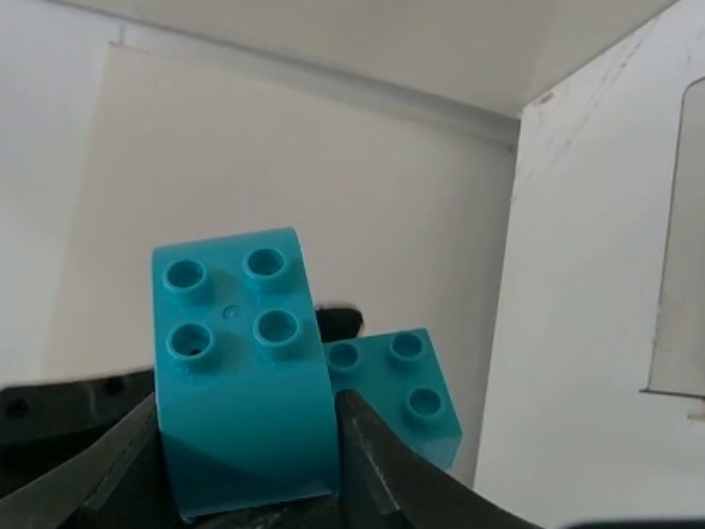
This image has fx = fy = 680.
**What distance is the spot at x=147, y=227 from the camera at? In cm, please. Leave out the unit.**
84.1

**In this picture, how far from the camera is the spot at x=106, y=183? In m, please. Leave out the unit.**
0.835

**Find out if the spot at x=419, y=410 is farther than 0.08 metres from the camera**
yes

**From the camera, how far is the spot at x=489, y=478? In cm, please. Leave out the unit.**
79.4

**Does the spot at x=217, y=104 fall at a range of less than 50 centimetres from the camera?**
no

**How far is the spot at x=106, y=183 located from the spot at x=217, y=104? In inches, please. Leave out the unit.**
7.1

